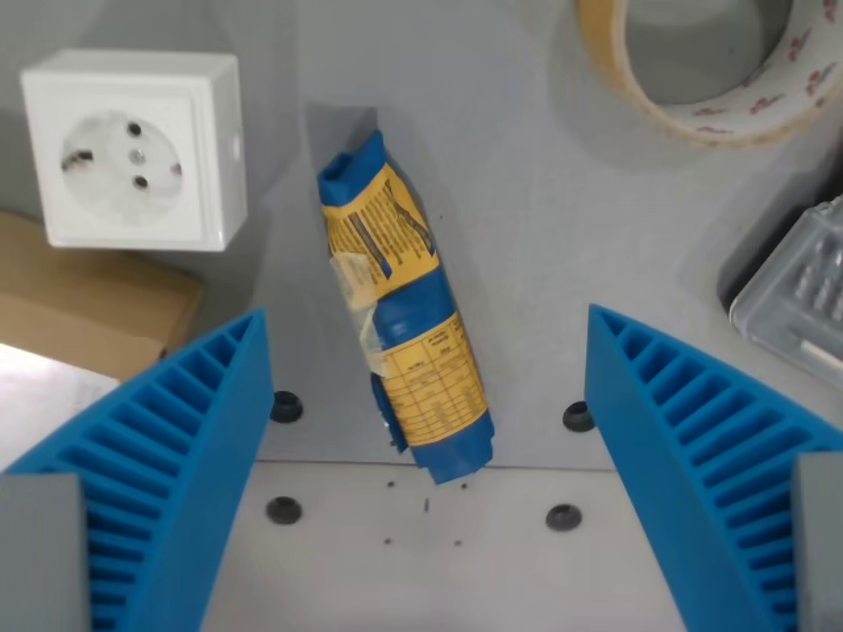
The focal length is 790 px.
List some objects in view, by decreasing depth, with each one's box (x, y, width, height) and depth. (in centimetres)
blue and yellow package: [317, 132, 177, 351]; 33.2 cm
clear plastic case: [730, 196, 113, 191]; 32.9 cm
brown cardboard box: [0, 212, 203, 169]; 29.0 cm
white power socket: [21, 50, 227, 201]; 28.1 cm
tape roll: [578, 0, 265, 147]; 27.9 cm

